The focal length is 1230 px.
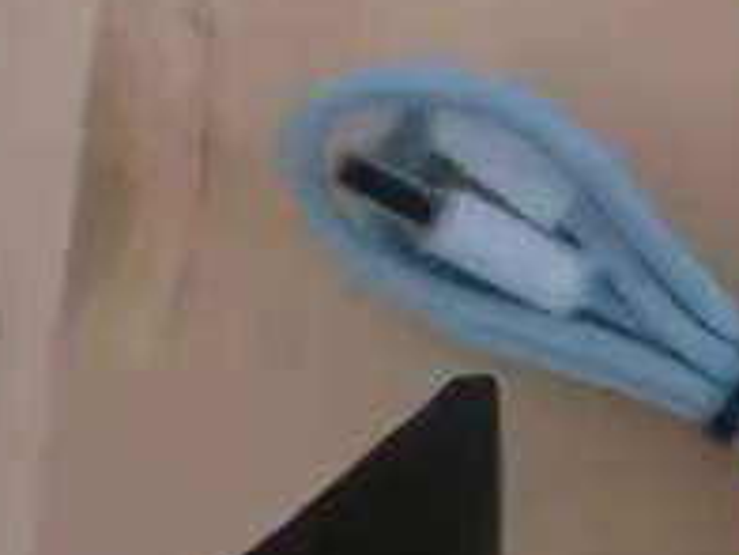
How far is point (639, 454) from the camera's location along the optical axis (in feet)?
0.455

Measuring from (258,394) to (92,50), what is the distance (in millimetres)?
44

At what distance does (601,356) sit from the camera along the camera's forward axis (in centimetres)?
13.3

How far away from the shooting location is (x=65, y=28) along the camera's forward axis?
14.7 cm

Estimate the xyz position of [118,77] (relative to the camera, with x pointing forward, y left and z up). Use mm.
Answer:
(146, 28, 23)

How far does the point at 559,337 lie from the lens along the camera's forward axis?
13.3 cm

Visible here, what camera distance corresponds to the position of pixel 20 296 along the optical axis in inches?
5.84

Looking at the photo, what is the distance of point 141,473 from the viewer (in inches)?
5.78

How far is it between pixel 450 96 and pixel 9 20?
5.4 centimetres

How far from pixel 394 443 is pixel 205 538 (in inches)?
2.43

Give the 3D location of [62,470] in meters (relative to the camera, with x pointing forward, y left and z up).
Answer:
(0.148, 0.034, -0.022)

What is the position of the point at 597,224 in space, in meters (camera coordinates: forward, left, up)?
(0.130, -0.025, 0.006)

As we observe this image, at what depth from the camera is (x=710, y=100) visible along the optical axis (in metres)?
0.137

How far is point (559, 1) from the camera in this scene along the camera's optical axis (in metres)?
0.139

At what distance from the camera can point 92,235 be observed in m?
0.147

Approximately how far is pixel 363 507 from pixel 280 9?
0.080 metres
